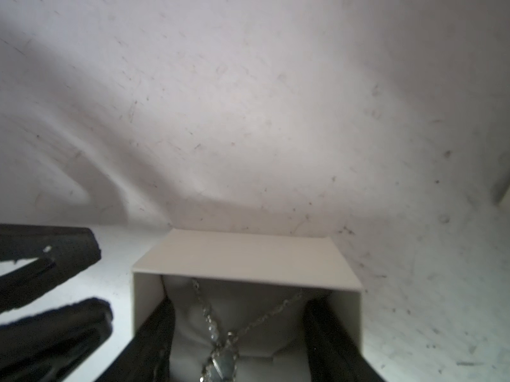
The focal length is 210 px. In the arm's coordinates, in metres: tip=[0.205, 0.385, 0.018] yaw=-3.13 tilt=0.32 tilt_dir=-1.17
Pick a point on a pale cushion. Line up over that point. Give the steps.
Pale cushion: at (269, 344)
Spot straight below the gripper: (240, 310)
Offset right in the image ≈ 0.013 m
Offset up in the image ≈ -0.010 m
Image right, in the arm's axes = (cos(yaw), sin(yaw)) = (cos(-3.13), sin(-3.13)) = (-1.000, -0.012)
Image up, in the arm's axes = (-sin(yaw), cos(yaw)) = (0.012, -1.000)
Move = offset right × image right + offset up × image up = 0.013 × (-1.000, -0.012) + (-0.010) × (0.012, -1.000) = (-0.013, 0.010) m
New position = tip + move = (0.205, 0.385) + (-0.013, 0.010) = (0.192, 0.395) m
Distance to move = √((-0.013)² + 0.010²) = 0.016 m
Lined up already (within 0.02 m)? 0.016 < 0.02, so yes
